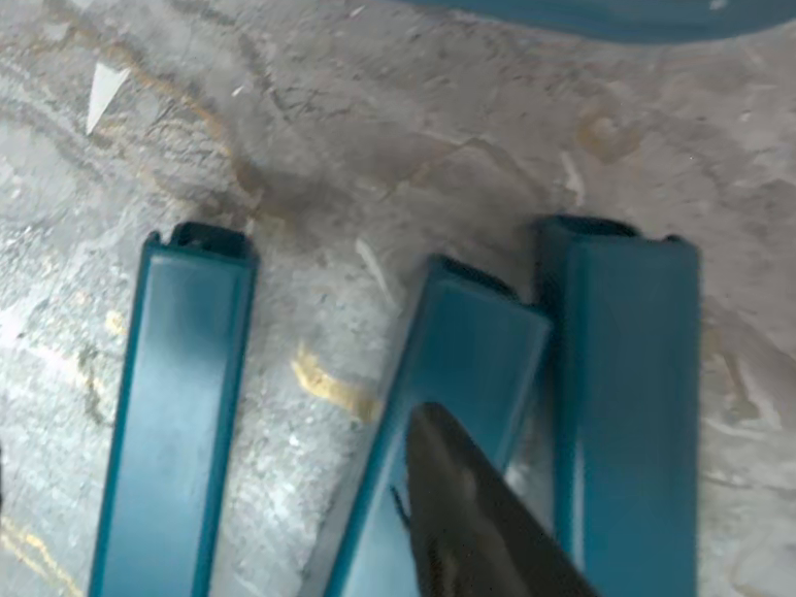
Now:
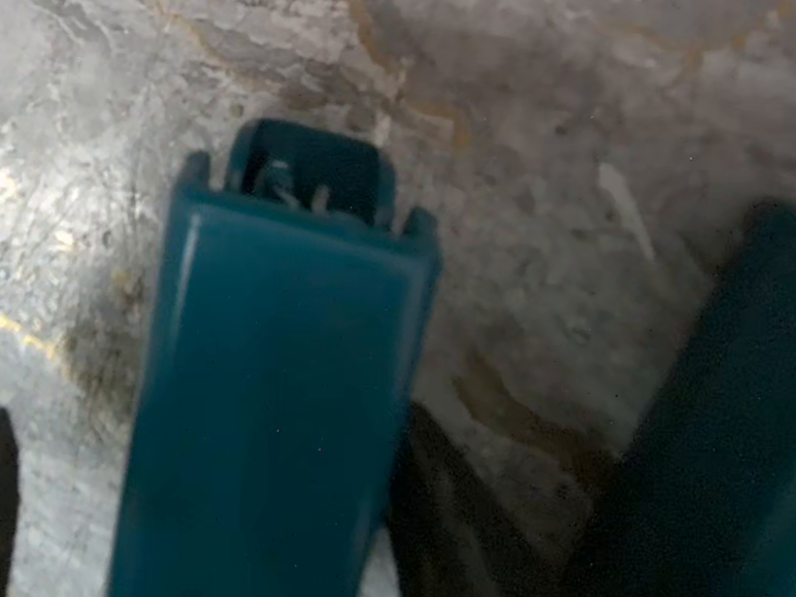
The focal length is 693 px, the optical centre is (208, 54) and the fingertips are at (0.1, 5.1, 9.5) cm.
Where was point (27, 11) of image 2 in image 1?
[63, 167]
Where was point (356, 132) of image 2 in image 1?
[236, 227]
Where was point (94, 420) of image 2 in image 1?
[94, 409]
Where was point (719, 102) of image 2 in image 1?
[406, 206]
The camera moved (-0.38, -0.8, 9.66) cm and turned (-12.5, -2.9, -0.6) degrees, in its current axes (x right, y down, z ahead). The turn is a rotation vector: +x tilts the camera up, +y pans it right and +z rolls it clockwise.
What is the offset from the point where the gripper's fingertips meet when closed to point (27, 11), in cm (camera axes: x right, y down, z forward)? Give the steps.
Match in image 1: (63, 167)
Lens distortion: small
Without the rotation = (63, 167) rotated by (12.5, 2.9, 0.6) degrees = (100, 13)
Parallax in x = 100 − 27 = 73 px
Pixels from centre = 100 − 208 = -108 px
Depth = (focal length × move right − pixels from centre × move ahead) ÷ parallax = (693 × (-0.38) − (-108) × 9.66) ÷ 73 = (-263.34 − (-1043.28)) ÷ 73 = 779.94 ÷ 73 = 10.7 cm
Right of the camera = (x − centre x) × depth ÷ focal length = (27 − 208) × 10.7 ÷ 693 = -2.8 cm
Down from the camera = (y − centre y) × depth ÷ focal length = (11 − 54) × 10.7 ÷ 693 = -0.7 cm
Offset = (right, down, depth) − fingertips = (-2.8, -0.7, 10.7) − (0.1, 5.1, 9.5) = (-2.9, -5.8, 1.2) cm
Would the fingertips close on that exact spot? no
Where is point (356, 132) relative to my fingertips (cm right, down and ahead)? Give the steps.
Match in image 1: (236, 227)
Lens distortion: small
Without the rotation = (236, 227) rotated by (12.5, 2.9, 0.6) degrees = (269, 73)
Parallax in x = 269 − 356 = -87 px
Pixels from centre = 269 − 208 = 61 px
Depth = (focal length × move right − pixels from centre × move ahead) ÷ parallax = (693 × (-0.38) − 61 × 9.66) ÷ (-87) = (-263.34 − 589.26) ÷ (-87) = -852.6 ÷ (-87) = 9.8 cm
Right of the camera = (x − centre x) × depth ÷ focal length = (356 − 208) × 9.8 ÷ 693 = 2.1 cm
Down from the camera = (y − centre y) × depth ÷ focal length = (132 − 54) × 9.8 ÷ 693 = 1.1 cm
Offset = (right, down, depth) − fingertips = (2.1, 1.1, 9.8) − (0.1, 5.1, 9.5) = (2.0, -4.0, 0.3) cm
Would the fingertips close on that exact spot? no
